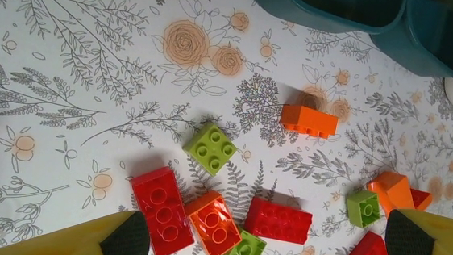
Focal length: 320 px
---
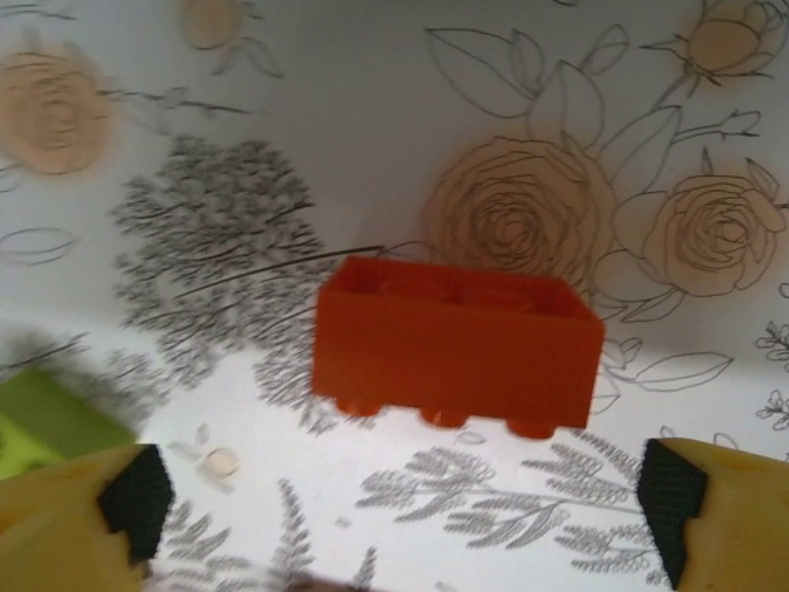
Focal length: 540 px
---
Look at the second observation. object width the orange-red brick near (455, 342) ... 1.8 in
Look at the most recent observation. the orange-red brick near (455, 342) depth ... 3.4 in
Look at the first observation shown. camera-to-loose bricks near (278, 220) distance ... 11.7 in
